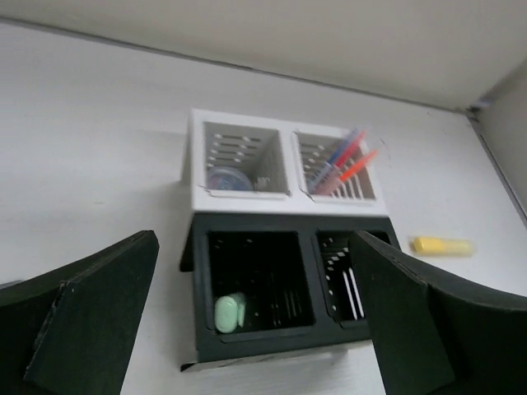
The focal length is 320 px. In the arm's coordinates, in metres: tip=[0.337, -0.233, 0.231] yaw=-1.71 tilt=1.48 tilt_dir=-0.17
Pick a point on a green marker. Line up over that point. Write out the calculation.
Green marker: at (229, 313)
Where the gripper would land: (216, 296)
Gap right in the picture ≈ 0.010 m
Gap up in the picture ≈ -0.012 m
Picture right, in the arm's axes = (cos(yaw), sin(yaw)) = (cos(-1.71), sin(-1.71)) = (-0.139, -0.990)
Picture up, in the arm's axes = (-sin(yaw), cos(yaw)) = (0.990, -0.139)
Move = gap right × picture right + gap up × picture up = 0.010 × (-0.139, -0.990) + (-0.012) × (0.990, -0.139) = (-0.013, -0.008) m
Target = tip + move = (0.337, -0.233) + (-0.013, -0.008) = (0.324, -0.241) m
Length of the move = √((-0.013)² + (-0.008)²) = 0.015 m
Already lined up (within 0.02 m)? 0.015 < 0.02, so yes
